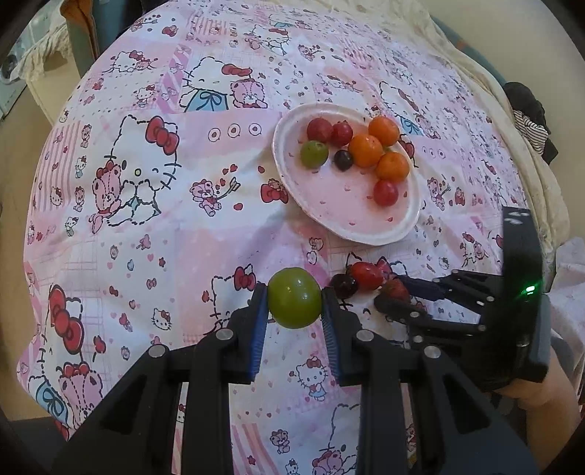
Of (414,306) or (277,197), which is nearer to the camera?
(414,306)

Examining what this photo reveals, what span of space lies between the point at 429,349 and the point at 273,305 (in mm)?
75

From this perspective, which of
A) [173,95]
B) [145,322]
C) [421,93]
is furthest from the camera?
[421,93]

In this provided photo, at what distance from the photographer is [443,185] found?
0.296 metres

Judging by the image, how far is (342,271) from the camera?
22.1cm

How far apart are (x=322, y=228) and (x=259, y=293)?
12.9 cm

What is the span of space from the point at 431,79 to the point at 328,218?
0.619 metres

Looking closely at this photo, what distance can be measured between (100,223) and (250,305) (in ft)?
0.547

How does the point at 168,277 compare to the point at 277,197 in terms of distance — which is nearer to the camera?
the point at 168,277

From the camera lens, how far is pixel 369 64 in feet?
1.174

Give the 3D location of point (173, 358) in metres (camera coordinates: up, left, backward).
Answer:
(-0.044, 0.043, -0.066)

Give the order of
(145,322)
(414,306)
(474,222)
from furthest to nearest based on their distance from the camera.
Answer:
(474,222), (414,306), (145,322)

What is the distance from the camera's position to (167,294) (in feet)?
0.512

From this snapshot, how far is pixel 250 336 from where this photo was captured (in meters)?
0.078

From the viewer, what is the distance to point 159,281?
0.507 ft

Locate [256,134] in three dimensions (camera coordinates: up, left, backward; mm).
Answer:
(112, 39, -226)

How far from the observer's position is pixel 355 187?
26.3cm

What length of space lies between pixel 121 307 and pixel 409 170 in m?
0.342

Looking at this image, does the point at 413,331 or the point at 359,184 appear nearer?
the point at 413,331

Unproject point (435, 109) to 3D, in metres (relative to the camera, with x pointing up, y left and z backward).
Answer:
(0.289, -0.322, -0.375)

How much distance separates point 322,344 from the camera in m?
0.179

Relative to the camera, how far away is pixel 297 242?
0.699ft

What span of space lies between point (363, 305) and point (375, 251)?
0.064 m
